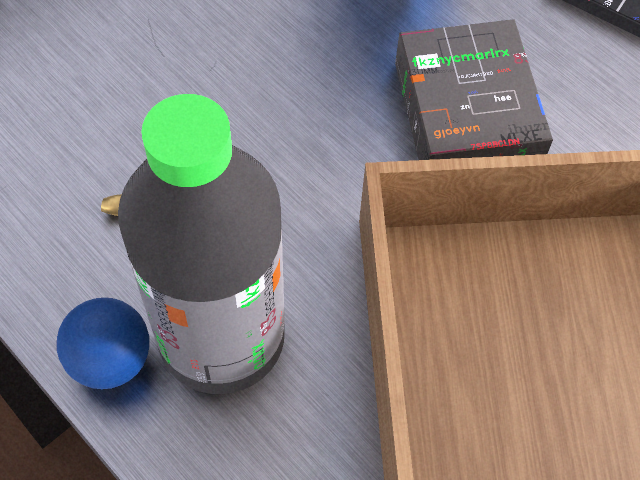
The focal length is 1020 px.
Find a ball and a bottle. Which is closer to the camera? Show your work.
Ball: at (103, 343), depth ≈ 45.7 cm
Bottle: at (205, 248), depth ≈ 37.2 cm
Compare the depths: 37.2 < 45.7
Closer: bottle
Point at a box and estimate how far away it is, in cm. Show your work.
Position in the image: (471, 92)
Opposite edges: (404, 101), (535, 85)
Apparent size = √((535 - 404)² + (101 - 85)²) = 132 px
Physical size ≈ 7.1 cm
Distance = focal length × physical size / apparent size = 1020 × 7.1 / 132 = 54.9 cm
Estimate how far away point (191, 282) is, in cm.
38.0
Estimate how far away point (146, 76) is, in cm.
57.8
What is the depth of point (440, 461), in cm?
47.3
